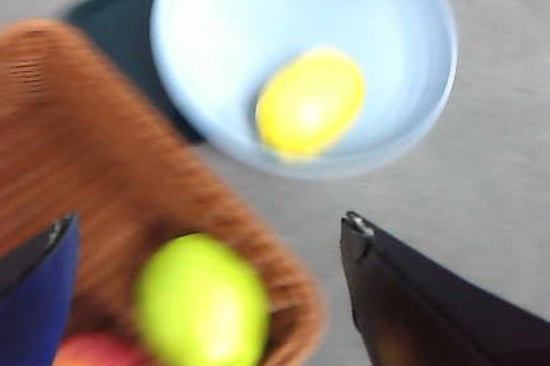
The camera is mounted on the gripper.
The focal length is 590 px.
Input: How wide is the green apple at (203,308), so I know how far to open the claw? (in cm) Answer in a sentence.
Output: The real-world width of the green apple at (203,308) is close to 8.4 centimeters.
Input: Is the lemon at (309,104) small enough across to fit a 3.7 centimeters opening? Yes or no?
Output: no
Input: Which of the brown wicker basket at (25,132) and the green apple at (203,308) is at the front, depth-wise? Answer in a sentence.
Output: Of the brown wicker basket at (25,132) and the green apple at (203,308), the one in front from the camera's view is the green apple.
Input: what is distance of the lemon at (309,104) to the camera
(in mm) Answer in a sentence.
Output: The estimated depth of the lemon at (309,104) from the camera is 406 millimeters.
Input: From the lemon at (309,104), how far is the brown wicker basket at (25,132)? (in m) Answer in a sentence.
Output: Measured in 3D, the distance from the lemon at (309,104) to the brown wicker basket at (25,132) is 0.213 meters.
